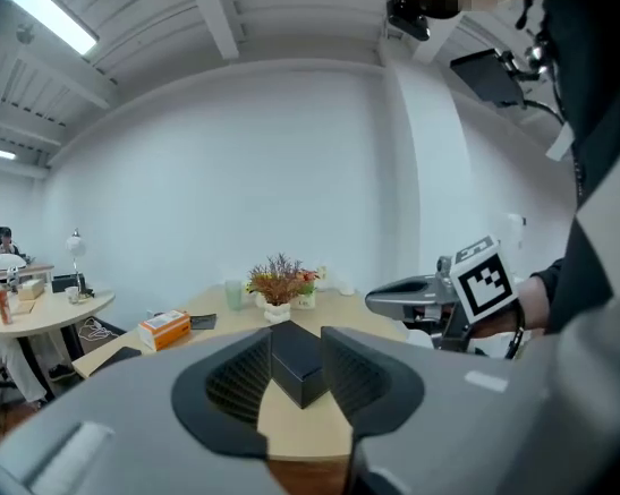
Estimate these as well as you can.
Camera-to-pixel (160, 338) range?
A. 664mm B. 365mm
B
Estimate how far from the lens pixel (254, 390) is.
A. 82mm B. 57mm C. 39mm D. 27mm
A
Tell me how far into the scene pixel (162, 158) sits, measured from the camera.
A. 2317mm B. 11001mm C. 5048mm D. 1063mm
D
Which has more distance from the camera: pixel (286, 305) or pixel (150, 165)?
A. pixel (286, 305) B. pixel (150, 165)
B
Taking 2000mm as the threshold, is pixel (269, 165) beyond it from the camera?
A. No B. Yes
A
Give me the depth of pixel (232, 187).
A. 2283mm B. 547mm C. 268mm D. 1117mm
D
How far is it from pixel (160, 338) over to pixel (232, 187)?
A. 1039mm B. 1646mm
A
